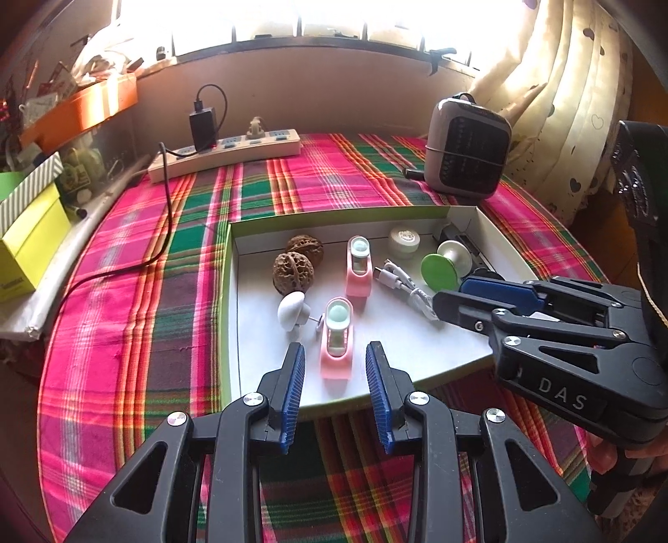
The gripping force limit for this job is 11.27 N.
Which of the white knob at pixel (x=292, y=311) and the box at pixel (x=491, y=240) is the camera farther from?
=> The box.
What distance separates the white tray at pixel (x=417, y=354) from the camera?
=> Roughly 16.1 cm.
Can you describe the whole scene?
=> A table near a bright window holds a shallow box with small items in it, including two walnuts, two pink objects and a bundled white cable. Black gripper jaws reach in from the bottom, and another black gripper marked DAS comes in from the right. A power strip and a dark boxy device sit behind the box, with a curtain at the right.
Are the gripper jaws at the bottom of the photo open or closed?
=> The gripper jaws at the bottom are open, with a gap between their tips.
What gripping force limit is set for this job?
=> The gripping force limit is 11.27 N.
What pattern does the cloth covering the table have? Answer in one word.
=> Plaid
Given the pink clip at pixel (x=337, y=340) and the point at pixel (x=438, y=271), return the one farther from the camera.
=> The point at pixel (x=438, y=271).
need distance the spot at pixel (x=211, y=139) to the white knob at pixel (x=292, y=311)
=> Roughly 34.0 cm.
